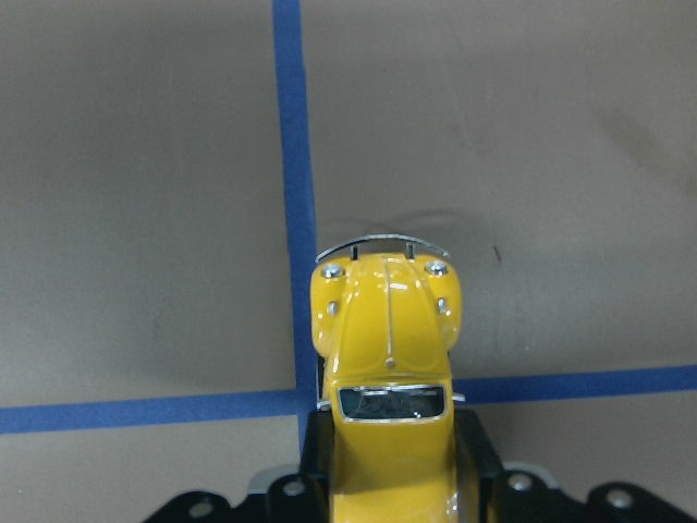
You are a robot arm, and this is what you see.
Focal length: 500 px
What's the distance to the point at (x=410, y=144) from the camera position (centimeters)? 19.0 cm
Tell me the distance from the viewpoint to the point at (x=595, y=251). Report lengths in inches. 7.7 in
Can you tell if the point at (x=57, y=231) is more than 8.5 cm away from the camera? yep
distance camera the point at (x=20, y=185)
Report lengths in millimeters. 183 mm
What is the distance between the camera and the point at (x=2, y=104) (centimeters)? 18.2 cm
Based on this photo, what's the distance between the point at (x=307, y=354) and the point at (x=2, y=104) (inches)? 5.6 in
